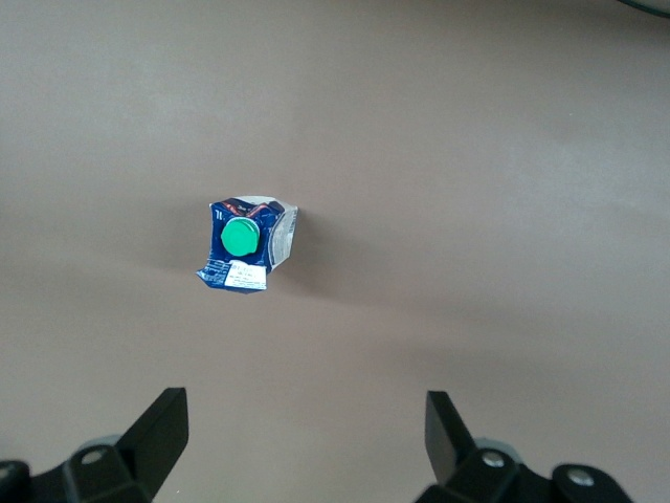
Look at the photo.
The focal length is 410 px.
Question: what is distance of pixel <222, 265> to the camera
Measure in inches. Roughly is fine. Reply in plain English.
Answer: Its depth is about 14 inches.

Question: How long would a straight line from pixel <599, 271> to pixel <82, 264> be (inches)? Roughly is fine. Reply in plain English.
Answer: They're about 28 inches apart.

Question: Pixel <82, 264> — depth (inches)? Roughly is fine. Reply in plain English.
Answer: Approximately 22 inches.

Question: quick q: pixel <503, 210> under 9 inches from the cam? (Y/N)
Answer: N

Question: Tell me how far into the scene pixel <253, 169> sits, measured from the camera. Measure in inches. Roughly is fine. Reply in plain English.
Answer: It's roughly 21 inches from the lens.

